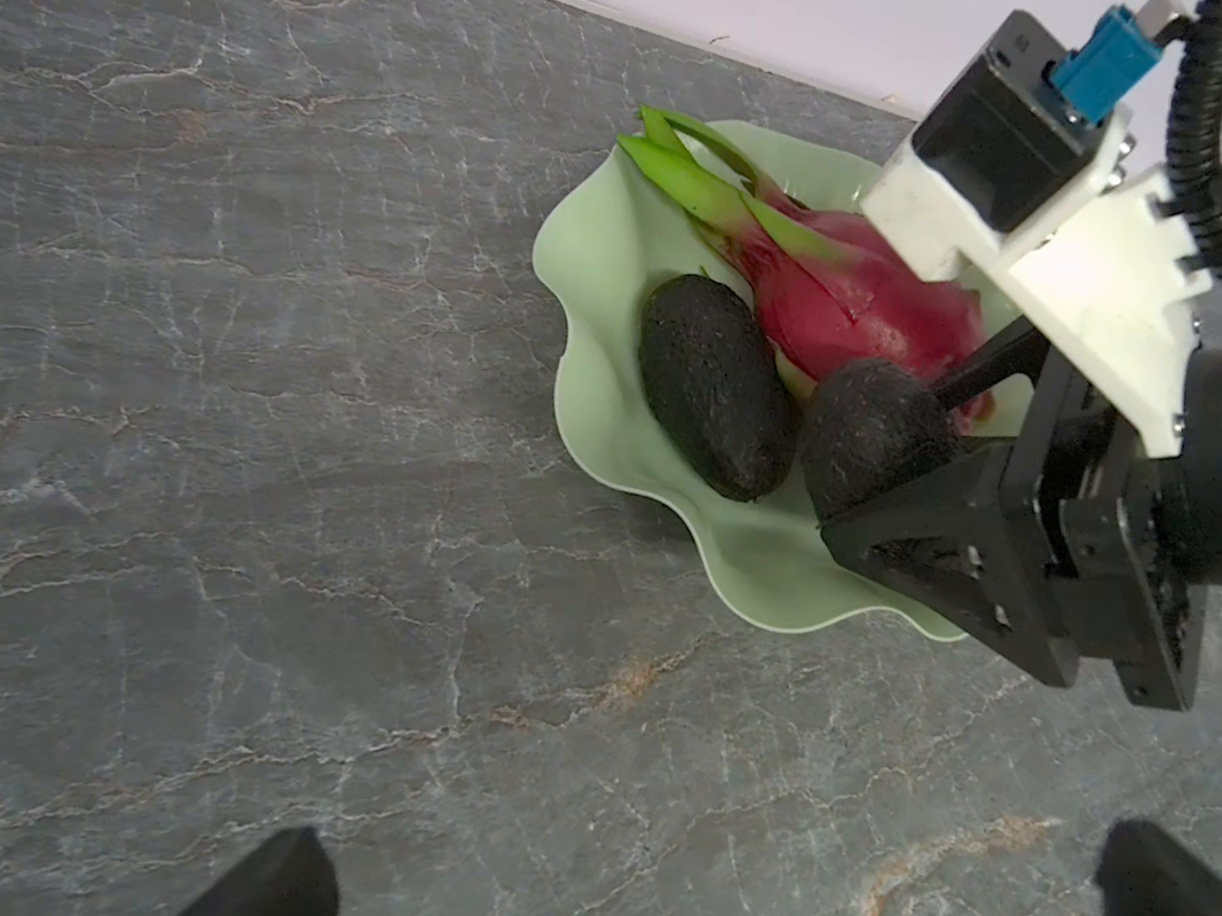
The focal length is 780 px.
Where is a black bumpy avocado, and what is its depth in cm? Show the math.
Position in the image: (719, 401)
Opposite edges: (662, 283), (767, 493)
Apparent size = sqrt((767 - 662)**2 + (493 - 283)**2) = 235 px
Actual size ~ 9.1 cm
Depth = focal length * actual size / apparent size = 780 * 9.1 / 235 = 30.2 cm
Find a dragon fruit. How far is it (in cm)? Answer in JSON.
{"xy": [841, 300], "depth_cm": 29.8}
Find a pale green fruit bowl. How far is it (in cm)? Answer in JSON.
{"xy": [620, 238], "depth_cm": 31.3}
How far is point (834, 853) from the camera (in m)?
0.28
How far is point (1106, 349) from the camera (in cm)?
17.4
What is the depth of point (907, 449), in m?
0.23
